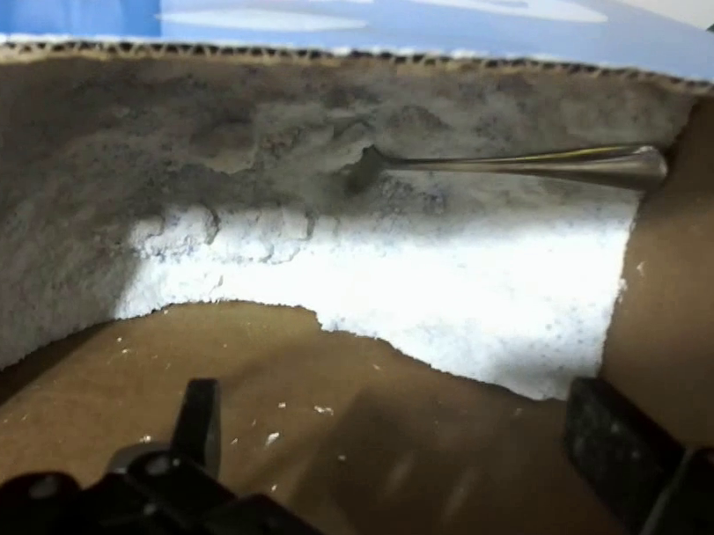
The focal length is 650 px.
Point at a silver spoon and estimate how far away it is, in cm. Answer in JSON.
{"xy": [535, 165], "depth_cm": 27.3}
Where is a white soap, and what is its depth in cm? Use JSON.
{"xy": [270, 238], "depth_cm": 33.2}
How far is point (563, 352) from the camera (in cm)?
29.1
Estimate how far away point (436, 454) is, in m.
0.265
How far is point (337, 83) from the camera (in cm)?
27.8
